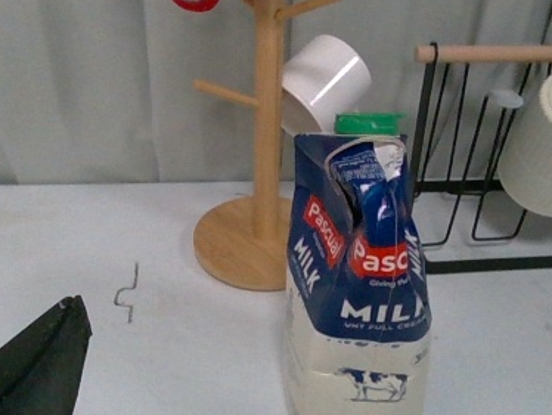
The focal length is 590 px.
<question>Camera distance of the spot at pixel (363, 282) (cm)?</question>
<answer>26 cm.</answer>
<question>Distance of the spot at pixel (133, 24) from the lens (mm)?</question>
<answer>490 mm.</answer>
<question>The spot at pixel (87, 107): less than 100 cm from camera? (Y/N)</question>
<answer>Y.</answer>
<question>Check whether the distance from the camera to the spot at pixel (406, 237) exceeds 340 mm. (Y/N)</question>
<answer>N.</answer>
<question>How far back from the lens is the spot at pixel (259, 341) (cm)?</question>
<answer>43 cm.</answer>
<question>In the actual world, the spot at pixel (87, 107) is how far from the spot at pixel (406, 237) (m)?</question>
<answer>0.37 m.</answer>
